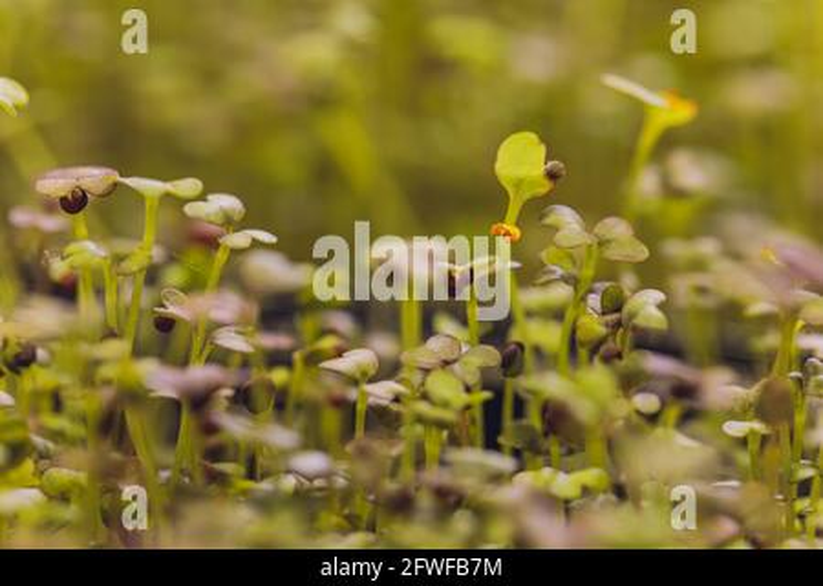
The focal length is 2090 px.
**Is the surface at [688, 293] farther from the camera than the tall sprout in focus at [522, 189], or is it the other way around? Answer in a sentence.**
The surface at [688, 293] is more distant.

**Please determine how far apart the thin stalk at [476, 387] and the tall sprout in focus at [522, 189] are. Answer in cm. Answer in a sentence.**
I'd say 3 cm.

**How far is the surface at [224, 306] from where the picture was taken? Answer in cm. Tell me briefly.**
27 cm from the camera.

